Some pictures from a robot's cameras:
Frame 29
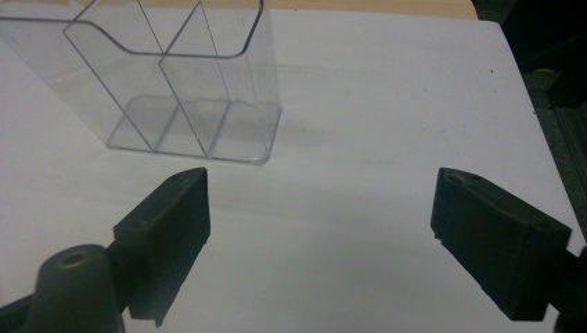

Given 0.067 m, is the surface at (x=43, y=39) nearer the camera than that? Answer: no
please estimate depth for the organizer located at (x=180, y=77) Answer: 0.151 m
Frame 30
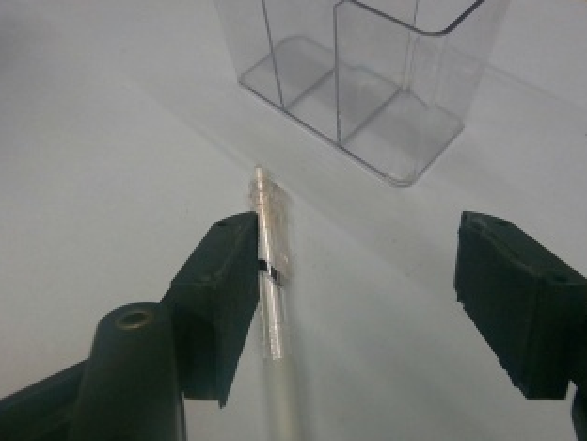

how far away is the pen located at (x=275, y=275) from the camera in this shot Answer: 0.182 m
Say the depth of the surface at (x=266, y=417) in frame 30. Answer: 0.154 m
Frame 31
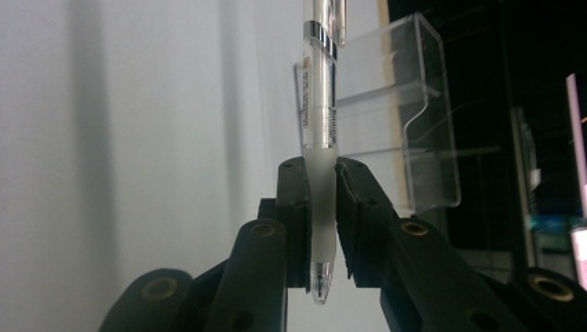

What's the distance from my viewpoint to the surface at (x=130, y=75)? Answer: 0.148 m
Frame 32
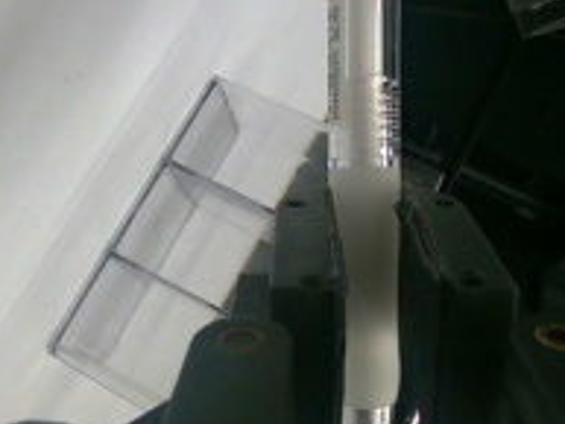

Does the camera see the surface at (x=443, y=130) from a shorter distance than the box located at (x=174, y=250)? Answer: no
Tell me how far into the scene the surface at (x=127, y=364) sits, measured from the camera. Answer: 0.229 m
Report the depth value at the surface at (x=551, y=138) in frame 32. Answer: 1.962 m
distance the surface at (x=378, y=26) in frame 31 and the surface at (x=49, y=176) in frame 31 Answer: 0.404 m
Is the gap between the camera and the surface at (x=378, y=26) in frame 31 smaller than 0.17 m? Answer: no
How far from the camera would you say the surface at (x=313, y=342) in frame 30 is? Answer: 0.166 m
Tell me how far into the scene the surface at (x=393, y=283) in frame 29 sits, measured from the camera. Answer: 0.158 m
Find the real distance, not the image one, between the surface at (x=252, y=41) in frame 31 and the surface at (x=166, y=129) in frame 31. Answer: 0.099 m
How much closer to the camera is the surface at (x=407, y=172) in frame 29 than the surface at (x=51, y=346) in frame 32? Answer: 0.040 m
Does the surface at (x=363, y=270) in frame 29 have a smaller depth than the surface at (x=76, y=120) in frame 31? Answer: no
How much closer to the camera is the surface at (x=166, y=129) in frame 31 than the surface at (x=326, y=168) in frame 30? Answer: 0.052 m
